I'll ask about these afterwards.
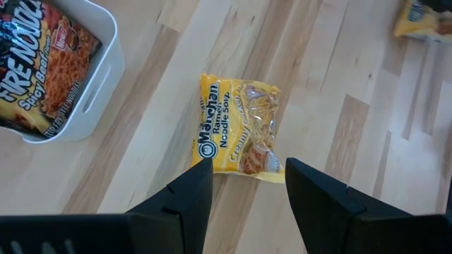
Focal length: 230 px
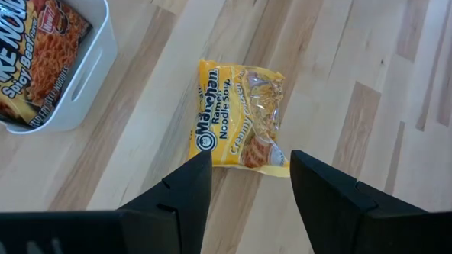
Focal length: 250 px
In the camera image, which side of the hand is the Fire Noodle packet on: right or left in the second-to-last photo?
left
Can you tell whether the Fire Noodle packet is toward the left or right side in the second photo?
left
